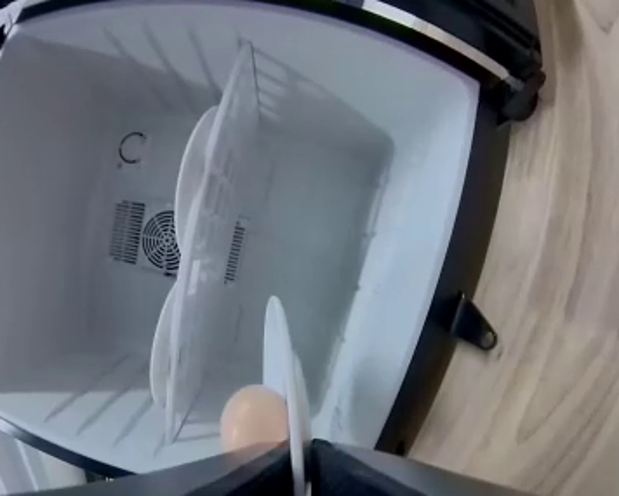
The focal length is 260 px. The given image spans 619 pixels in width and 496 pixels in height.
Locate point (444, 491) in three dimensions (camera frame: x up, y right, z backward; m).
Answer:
(-0.065, 0.038, -0.048)

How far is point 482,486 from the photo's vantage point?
0.047m

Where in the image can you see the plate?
(279,368)

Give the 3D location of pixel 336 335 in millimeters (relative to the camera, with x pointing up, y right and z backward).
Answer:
(-112, 35, -326)

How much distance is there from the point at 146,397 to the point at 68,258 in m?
0.229

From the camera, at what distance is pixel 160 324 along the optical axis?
0.187m

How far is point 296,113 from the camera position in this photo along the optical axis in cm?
29.3

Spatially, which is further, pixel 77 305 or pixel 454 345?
pixel 77 305

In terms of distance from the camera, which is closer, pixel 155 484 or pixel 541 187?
pixel 155 484

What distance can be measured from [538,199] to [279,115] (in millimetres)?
270

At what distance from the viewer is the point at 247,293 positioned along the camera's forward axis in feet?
1.197

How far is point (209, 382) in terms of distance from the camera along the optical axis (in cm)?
31.7

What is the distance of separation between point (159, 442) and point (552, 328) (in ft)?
1.074

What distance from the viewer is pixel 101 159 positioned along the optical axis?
33.4 centimetres

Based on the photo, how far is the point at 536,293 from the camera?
0.136m

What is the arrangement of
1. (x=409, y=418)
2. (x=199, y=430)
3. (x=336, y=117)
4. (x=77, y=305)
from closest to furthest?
(x=409, y=418) < (x=199, y=430) < (x=336, y=117) < (x=77, y=305)

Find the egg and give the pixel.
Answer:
(251,416)

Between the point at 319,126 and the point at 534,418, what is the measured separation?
1.091 feet

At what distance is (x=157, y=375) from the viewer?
0.601 feet
